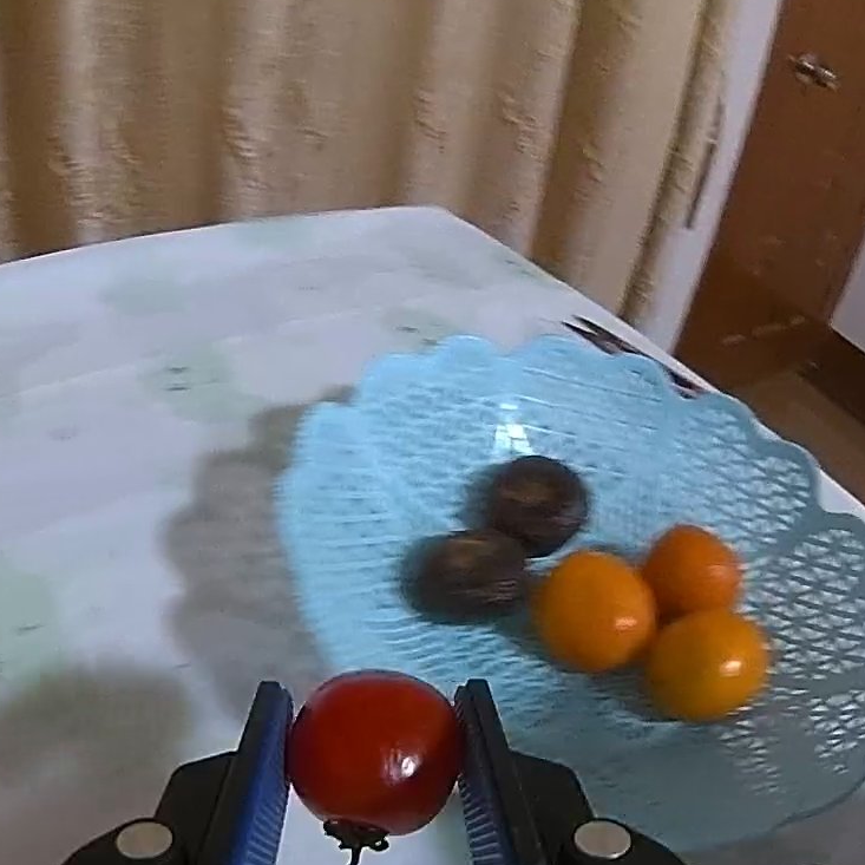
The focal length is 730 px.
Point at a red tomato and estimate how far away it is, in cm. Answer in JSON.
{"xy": [378, 751], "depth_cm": 11.3}
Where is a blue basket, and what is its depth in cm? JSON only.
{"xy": [830, 565], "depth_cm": 23.9}
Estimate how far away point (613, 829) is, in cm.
7.8
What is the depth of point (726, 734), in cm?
21.6
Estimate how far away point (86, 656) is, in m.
0.226
